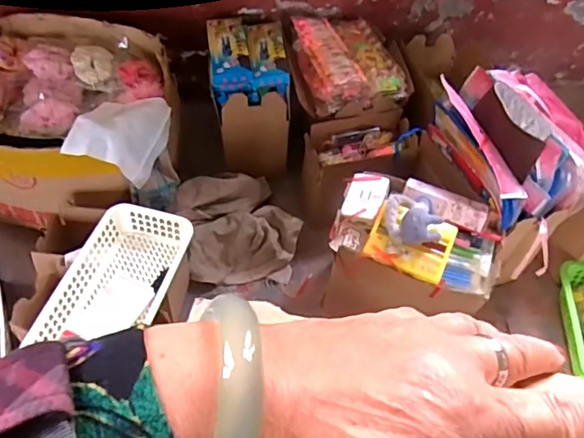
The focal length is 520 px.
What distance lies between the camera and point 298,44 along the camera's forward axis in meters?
1.050

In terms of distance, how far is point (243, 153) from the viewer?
1.050 metres

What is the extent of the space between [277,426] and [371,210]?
654 millimetres

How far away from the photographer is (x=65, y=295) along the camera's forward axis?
66.9 centimetres

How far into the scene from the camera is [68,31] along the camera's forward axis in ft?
3.165

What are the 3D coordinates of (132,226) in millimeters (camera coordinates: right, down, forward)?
(-234, 11, 767)

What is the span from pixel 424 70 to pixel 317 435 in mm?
1123

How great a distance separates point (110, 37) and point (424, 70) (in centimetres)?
66.1

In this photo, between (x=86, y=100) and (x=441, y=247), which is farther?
(x=86, y=100)

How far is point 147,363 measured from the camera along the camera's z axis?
6.22 inches

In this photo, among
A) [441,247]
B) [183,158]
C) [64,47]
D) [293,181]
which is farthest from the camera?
[183,158]

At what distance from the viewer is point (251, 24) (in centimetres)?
110.1

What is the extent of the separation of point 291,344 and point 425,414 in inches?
1.88

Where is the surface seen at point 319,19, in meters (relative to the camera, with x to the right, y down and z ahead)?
(0.058, -0.418, 1.094)

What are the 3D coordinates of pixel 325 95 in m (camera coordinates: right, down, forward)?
(0.061, -0.226, 0.958)

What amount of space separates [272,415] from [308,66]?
0.933 m

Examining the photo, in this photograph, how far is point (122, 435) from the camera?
14.4 centimetres

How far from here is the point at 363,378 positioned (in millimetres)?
162

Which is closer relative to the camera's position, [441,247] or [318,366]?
[318,366]

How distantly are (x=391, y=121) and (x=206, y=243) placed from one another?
16.94 inches

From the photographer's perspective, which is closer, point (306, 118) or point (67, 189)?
point (67, 189)

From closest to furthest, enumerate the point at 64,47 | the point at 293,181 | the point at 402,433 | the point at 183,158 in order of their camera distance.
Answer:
the point at 402,433 < the point at 64,47 < the point at 293,181 < the point at 183,158

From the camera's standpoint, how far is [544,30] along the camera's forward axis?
4.241 ft
